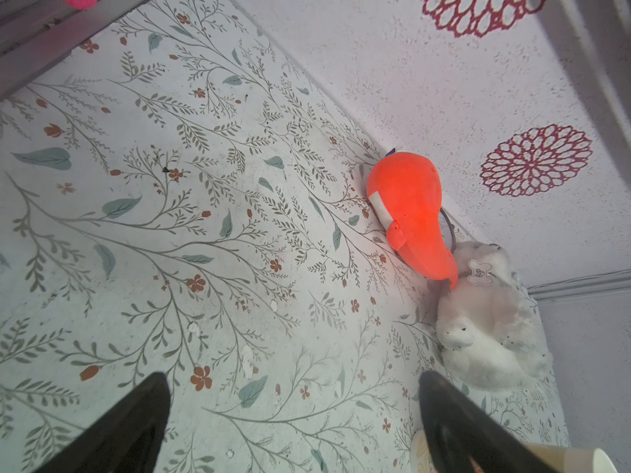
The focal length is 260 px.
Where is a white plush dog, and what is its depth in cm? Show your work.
Position in the image: (489, 331)
Edge pixels: (436, 331), (529, 304)
Size in the image = sqrt((529 - 436)**2 + (331 - 304)**2) = 97 px
True size ~ 12.6 cm
Depth = focal length * true size / size in the image = 260 * 12.6 / 97 = 33.8 cm
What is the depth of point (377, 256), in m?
0.40
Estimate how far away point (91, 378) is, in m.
0.18
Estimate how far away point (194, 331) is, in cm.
23.0
